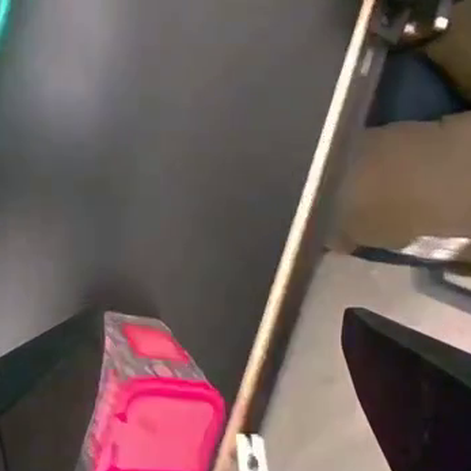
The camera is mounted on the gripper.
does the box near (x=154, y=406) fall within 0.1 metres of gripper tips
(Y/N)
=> Y
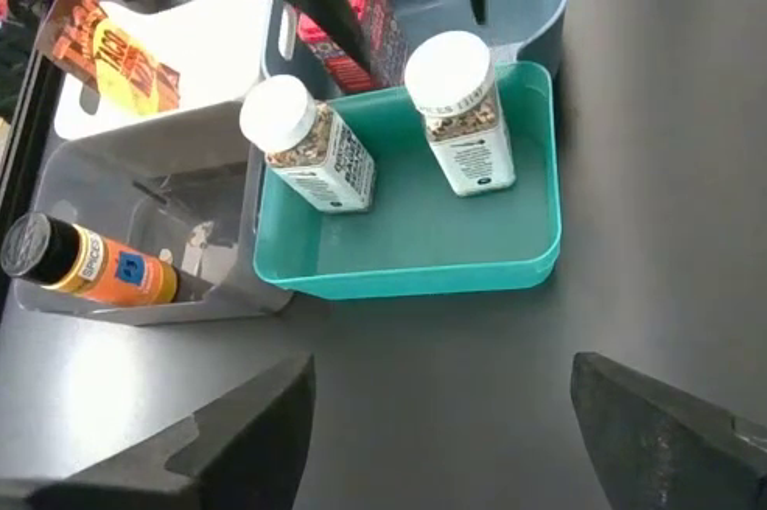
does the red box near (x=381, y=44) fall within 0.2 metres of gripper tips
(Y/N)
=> N
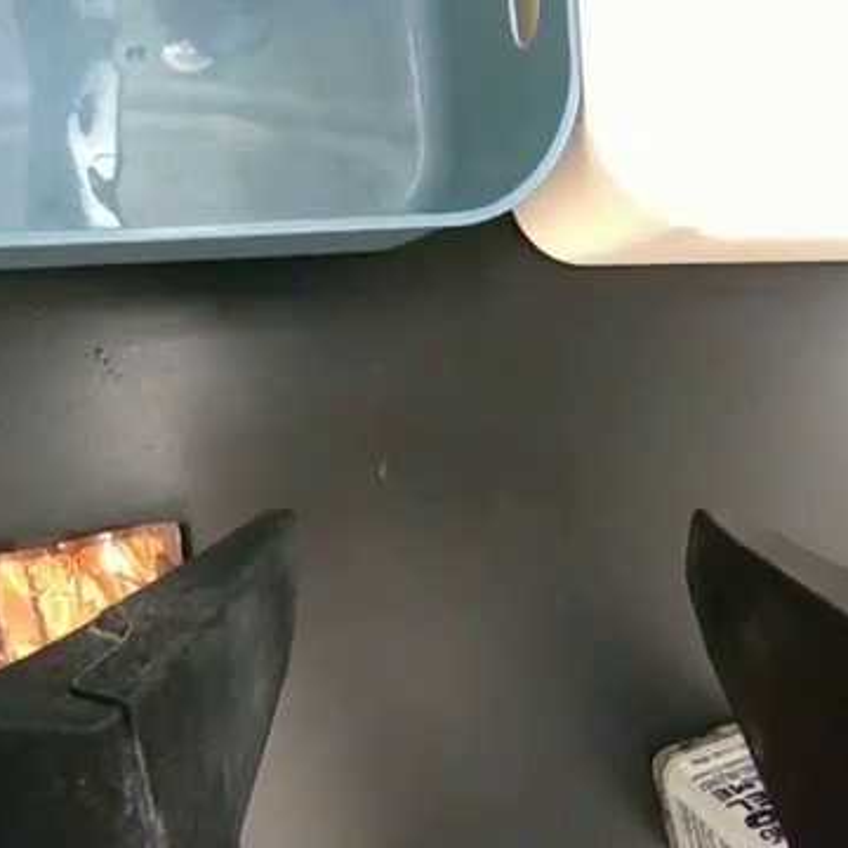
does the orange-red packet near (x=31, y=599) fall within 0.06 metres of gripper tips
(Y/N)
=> N
